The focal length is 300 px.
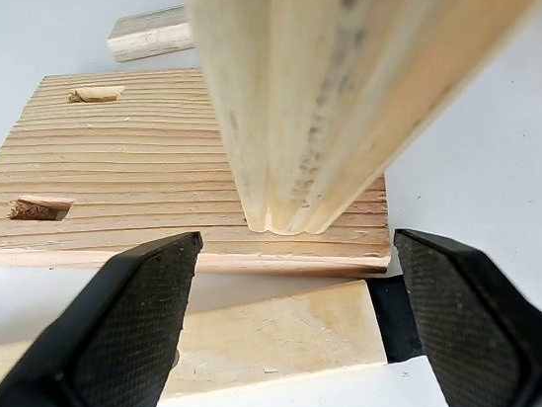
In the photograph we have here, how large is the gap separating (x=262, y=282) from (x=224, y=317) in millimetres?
31

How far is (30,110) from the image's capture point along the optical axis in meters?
0.209

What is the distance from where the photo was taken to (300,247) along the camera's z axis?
0.139 metres

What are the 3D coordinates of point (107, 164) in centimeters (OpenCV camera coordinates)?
(-9.3, -2.2, 17.8)

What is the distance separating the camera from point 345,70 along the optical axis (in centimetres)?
6.3

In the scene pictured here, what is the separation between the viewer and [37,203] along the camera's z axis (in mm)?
175

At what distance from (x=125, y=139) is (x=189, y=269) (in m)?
0.126

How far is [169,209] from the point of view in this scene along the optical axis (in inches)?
6.19

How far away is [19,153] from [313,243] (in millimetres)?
185

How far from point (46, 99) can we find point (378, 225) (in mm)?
227

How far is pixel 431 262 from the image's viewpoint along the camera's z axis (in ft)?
0.242

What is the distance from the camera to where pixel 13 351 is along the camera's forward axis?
141 mm

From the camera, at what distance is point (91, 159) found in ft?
0.594

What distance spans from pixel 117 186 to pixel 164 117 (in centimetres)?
5.2

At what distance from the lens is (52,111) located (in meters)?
0.205

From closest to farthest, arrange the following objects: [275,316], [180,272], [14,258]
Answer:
[180,272] → [275,316] → [14,258]

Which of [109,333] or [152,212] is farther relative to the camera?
[152,212]

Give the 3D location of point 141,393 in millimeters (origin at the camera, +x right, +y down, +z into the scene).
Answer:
(-28, 41, 64)

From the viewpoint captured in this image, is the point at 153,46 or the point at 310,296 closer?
the point at 310,296

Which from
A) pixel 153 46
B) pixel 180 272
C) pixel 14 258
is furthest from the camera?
pixel 153 46

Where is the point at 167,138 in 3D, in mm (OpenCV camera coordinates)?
(-60, -38, 181)

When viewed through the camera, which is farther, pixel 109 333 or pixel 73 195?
pixel 73 195

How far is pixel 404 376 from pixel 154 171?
16.3 cm
